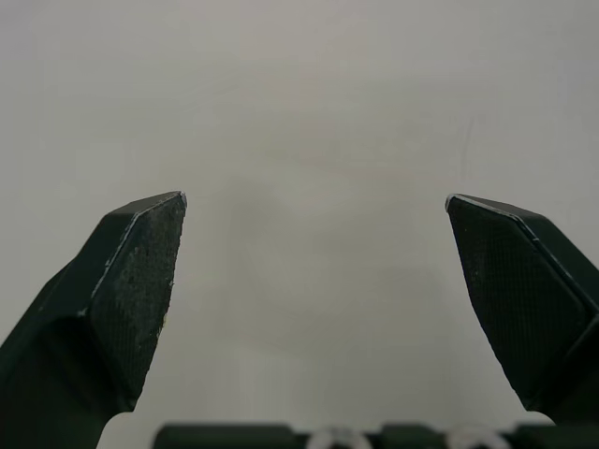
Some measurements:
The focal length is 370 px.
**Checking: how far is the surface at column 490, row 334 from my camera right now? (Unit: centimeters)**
7.7 cm

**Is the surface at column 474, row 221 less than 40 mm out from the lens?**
No

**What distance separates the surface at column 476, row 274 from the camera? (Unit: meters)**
0.082 m

